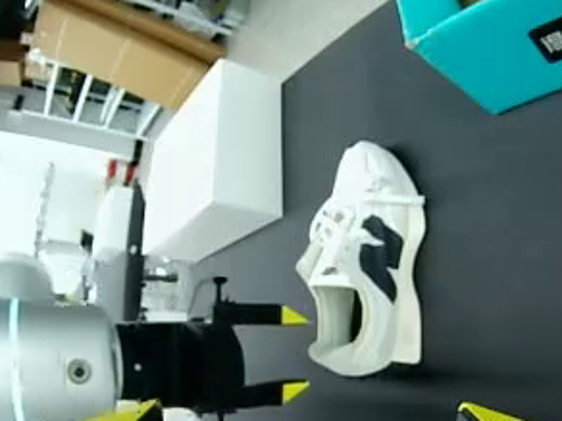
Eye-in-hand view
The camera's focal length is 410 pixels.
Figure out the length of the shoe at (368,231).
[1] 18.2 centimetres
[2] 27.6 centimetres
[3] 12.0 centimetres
[2] 27.6 centimetres
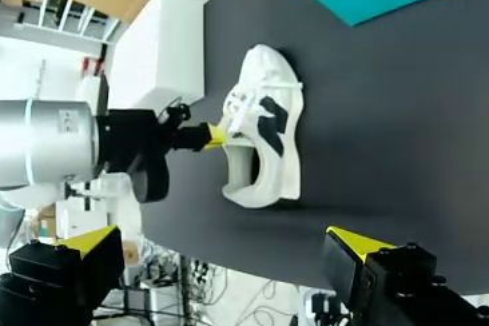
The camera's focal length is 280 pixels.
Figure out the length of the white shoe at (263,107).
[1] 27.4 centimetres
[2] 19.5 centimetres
[1] 27.4 centimetres
